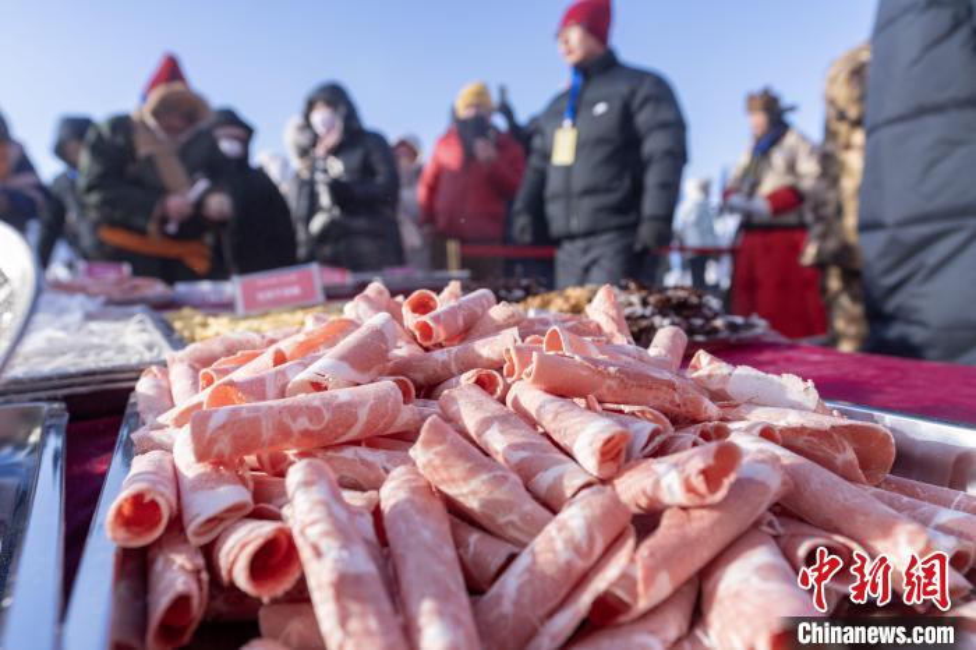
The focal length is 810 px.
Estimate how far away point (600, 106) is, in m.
2.976
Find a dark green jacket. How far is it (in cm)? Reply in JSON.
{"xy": [135, 177], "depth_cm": 347.1}
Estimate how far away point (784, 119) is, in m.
3.445
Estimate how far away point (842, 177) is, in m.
3.049
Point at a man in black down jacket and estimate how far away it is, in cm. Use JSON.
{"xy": [349, 189], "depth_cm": 364.7}
